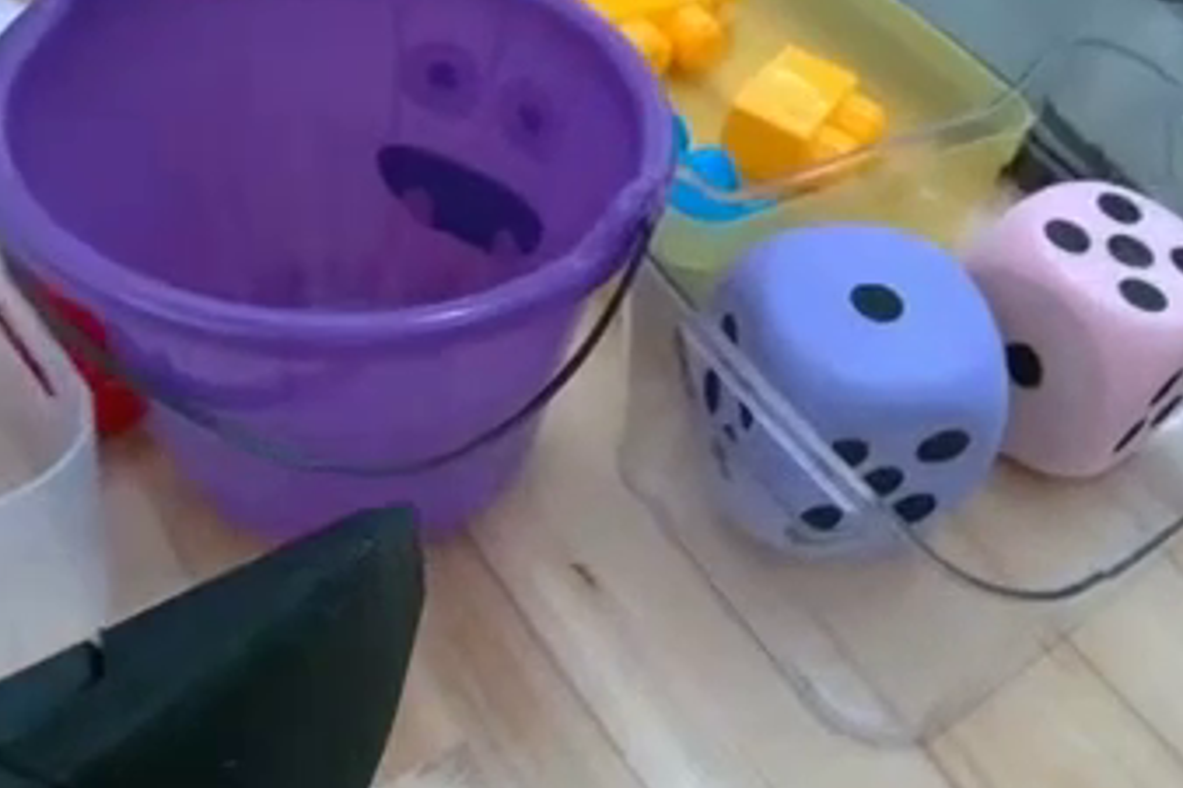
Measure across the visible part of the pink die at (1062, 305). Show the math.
True span ≈ 8.9 cm
Edge pixels: (987, 230), (1168, 411)
Span in pixels = √((1168 − 987)² + (411 − 230)²) = 256 px
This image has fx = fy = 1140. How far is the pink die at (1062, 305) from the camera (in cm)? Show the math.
Distance from the camera = focal length × true span ÷ span in pixels = 1140 × 8.9 ÷ 256 = 39.6 cm
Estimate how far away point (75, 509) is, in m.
0.272
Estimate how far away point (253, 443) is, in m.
0.270
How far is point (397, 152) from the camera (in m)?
0.377
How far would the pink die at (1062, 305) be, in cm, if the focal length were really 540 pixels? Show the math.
Distance from the camera = focal length × true span ÷ span in pixels = 540 × 8.9 ÷ 256 = 18.8 cm
